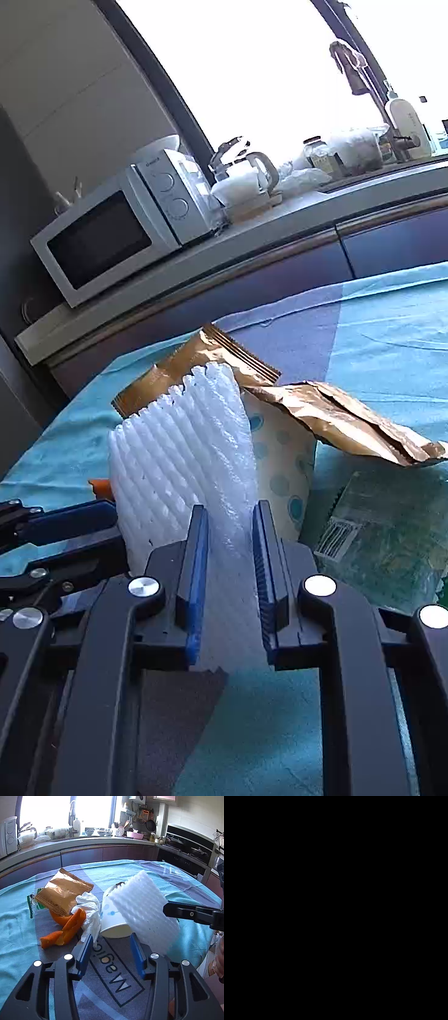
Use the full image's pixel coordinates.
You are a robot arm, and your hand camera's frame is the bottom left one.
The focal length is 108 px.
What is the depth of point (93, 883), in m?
0.283
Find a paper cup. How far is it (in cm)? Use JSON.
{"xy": [113, 920], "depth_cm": 14.1}
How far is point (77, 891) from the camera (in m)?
0.195
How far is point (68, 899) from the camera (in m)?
0.173
